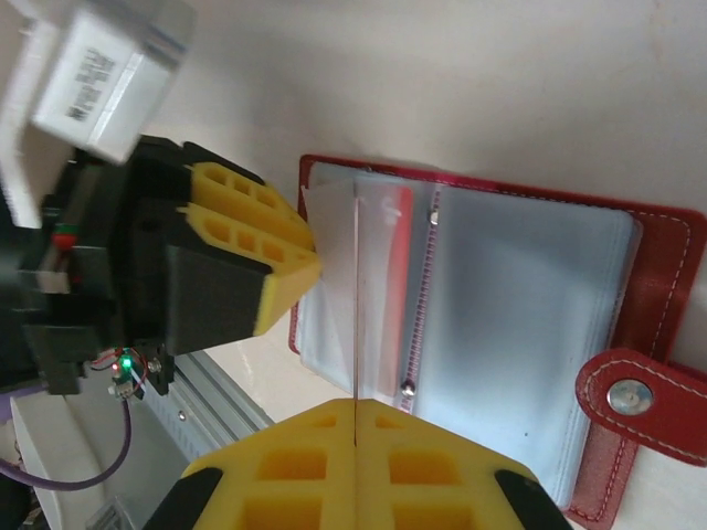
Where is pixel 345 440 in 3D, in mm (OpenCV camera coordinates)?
(-1, 29, 72)

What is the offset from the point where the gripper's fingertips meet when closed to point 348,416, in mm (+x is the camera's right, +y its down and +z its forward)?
(-2, -5, -13)

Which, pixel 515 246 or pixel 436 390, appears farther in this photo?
pixel 436 390

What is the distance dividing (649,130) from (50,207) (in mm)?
173

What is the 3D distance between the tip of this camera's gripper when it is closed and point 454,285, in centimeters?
7.6

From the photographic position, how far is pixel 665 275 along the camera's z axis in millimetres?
115

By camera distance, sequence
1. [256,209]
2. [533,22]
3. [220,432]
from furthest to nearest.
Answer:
[220,432], [256,209], [533,22]

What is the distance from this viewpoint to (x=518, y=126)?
0.137 m

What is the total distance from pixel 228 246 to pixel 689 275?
13.8 centimetres

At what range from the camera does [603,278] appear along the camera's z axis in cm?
12.4

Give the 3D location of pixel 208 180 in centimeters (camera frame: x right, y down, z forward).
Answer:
(-5.8, -3.4, 17.4)

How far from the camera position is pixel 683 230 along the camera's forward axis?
0.366 ft

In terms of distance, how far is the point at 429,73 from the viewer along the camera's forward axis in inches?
6.10

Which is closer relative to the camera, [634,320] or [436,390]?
[634,320]

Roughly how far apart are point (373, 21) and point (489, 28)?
50mm

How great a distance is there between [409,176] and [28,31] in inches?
4.77

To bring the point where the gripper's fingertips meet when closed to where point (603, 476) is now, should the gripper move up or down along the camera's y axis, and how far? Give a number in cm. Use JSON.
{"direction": "down", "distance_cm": 3.3}

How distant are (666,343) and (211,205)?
162 millimetres

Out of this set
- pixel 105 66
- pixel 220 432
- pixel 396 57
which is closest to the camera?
pixel 105 66

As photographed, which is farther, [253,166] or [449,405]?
[253,166]

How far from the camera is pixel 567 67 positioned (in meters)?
0.124

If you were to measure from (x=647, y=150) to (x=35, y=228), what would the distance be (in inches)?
7.00

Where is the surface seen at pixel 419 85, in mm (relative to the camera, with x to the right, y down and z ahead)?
(25, -66, 158)

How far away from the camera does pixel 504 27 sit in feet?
0.439

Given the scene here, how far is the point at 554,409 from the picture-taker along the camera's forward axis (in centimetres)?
13.7

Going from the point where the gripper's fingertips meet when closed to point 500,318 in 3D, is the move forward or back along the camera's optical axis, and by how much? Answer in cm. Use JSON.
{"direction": "forward", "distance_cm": 5.0}

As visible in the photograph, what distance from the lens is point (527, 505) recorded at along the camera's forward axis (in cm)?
5.6
